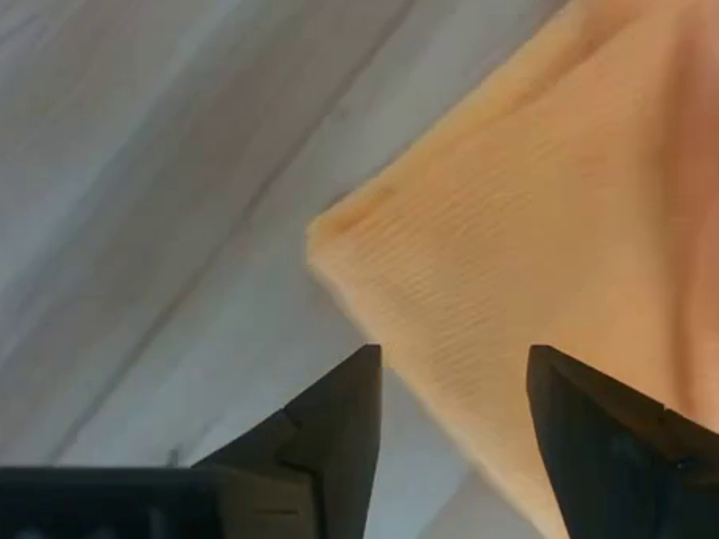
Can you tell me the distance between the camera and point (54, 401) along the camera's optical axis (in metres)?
0.136

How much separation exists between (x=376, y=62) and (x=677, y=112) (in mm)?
86

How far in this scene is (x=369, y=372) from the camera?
90 mm

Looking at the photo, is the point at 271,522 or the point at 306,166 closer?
the point at 271,522

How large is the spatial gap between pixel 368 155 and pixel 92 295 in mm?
80

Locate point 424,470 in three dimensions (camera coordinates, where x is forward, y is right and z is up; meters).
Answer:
(0.153, 0.020, -0.061)

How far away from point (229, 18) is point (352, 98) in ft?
0.119

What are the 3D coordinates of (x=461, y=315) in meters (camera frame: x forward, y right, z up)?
(0.140, 0.028, -0.013)

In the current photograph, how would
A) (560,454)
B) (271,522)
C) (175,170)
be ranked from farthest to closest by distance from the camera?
1. (175,170)
2. (560,454)
3. (271,522)

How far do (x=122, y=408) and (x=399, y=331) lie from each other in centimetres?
7.5

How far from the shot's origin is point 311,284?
0.143 meters

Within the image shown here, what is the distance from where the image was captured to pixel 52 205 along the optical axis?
13.2cm

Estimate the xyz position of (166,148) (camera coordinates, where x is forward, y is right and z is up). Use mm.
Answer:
(135, -49, 31)

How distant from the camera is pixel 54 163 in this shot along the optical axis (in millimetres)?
132

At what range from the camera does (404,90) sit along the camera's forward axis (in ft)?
0.465

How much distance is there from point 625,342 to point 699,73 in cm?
7.9

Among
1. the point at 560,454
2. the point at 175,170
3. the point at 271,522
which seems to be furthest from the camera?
the point at 175,170

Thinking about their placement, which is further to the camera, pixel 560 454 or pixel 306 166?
pixel 306 166

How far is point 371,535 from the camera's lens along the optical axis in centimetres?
15.2

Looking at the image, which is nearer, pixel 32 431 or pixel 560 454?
pixel 560 454

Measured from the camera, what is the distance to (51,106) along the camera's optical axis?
130mm

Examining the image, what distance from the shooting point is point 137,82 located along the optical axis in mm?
133

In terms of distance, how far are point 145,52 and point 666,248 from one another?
15.0 centimetres
